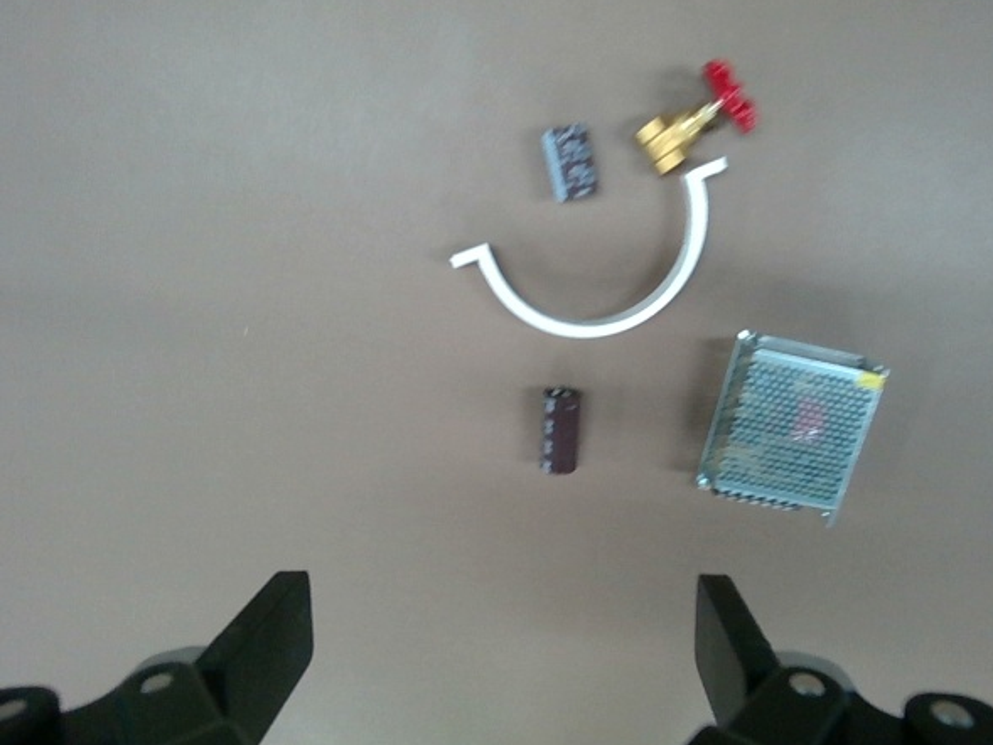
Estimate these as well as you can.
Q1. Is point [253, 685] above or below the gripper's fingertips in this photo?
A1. Below

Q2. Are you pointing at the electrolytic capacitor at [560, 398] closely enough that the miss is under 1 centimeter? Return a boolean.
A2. False

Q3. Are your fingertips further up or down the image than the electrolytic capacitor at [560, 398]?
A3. Down

